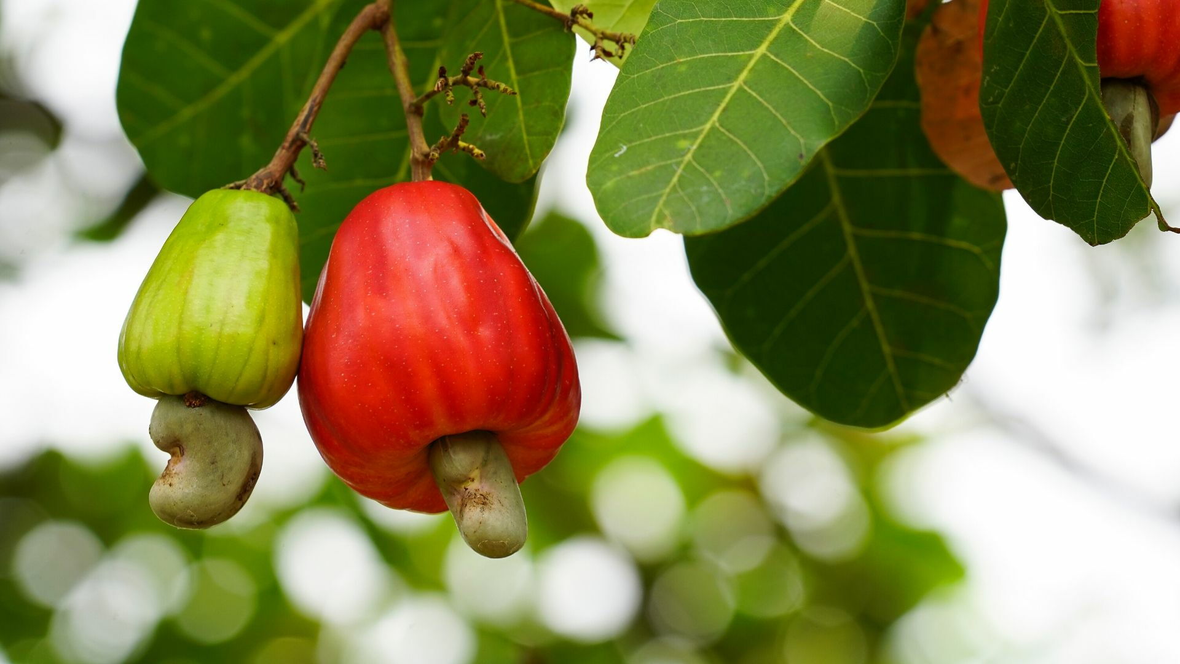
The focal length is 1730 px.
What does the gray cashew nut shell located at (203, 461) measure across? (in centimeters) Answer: 2.5
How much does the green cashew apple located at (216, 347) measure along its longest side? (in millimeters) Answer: 78
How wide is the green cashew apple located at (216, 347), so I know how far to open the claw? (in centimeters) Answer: 4.2
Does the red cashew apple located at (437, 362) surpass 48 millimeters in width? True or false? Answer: True
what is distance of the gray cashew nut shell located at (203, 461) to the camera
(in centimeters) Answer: 39.6
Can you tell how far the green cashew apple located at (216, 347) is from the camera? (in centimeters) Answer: 39.3
